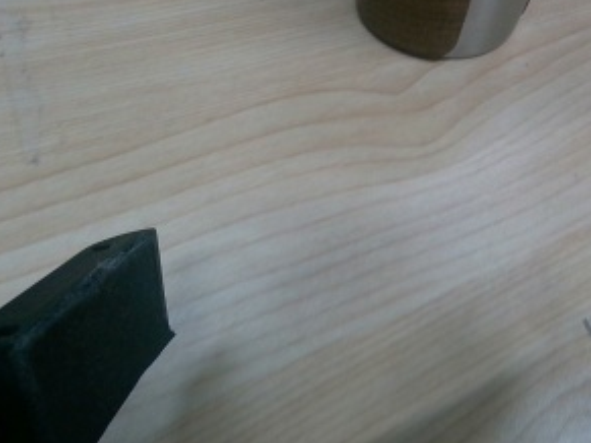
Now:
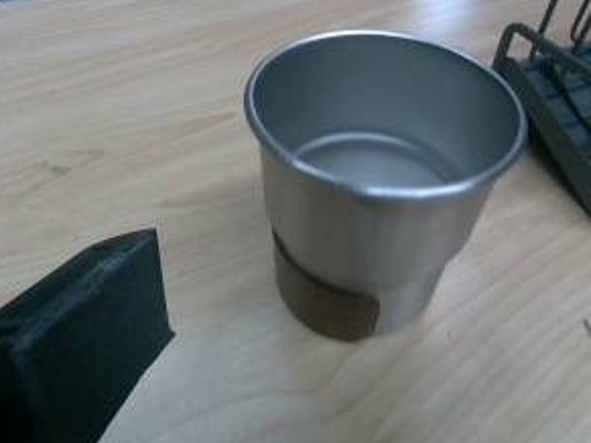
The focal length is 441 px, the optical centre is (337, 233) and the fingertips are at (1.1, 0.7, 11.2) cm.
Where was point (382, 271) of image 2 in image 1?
out of view
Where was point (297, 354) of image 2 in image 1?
[377, 65]
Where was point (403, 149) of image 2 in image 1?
out of view
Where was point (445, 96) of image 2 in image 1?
out of view
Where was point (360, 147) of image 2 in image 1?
out of view
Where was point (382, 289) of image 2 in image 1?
out of view
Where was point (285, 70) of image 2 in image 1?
out of view
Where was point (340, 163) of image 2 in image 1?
out of view
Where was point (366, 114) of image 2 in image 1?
out of view
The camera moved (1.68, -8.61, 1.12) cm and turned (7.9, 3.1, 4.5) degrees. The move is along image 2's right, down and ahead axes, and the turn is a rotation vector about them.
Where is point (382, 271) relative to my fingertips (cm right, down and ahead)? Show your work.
Match in image 1: out of view, so can't triangulate
Depth by eye ≈ 12.7 cm
Right of the camera = (x - centre x) × depth / focal length = (382 - 337) × 12.7 / 441 = 1.3 cm
Down from the camera = (y - centre y) × depth / focal length = (271 - 233) × 12.7 / 441 = 1.1 cm
Offset = (right, down, depth) - fingertips = (1.3, 1.1, 12.7) - (1.1, 0.7, 11.2) = (0.2, 0.4, 1.5) cm
Would closing now pinch that exact spot? maybe
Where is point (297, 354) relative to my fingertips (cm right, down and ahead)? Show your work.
Match in image 1: (377, 65)
Lens distortion: small
With the camera's turn undone = (377, 65) rotated by (-7.9, -3.1, -4.5) degrees = (341, 130)
Shift in y = 130 - 354 = -224 px
Pixels from centre = 130 - 233 = -103 px
Depth = (focal length × move down - pixels from centre × move ahead) / shift = (441 × (-8.61) - (-103) × 1.12) / (-224) = (-3797.01 - (-115.36)) / (-224) = -3681.65 / (-224) = 16.4 cm
Right of the camera = (x - centre x) × depth / focal length = (297 - 337) × 16.4 / 441 = -1.5 cm
Down from the camera = (y - centre y) × depth / focal length = (354 - 233) × 16.4 / 441 = 4.5 cm
Offset = (right, down, depth) - fingertips = (-1.5, 4.5, 16.4) - (1.1, 0.7, 11.2) = (-2.6, 3.8, 5.2) cm
Would closing now pinch that exact spot? no
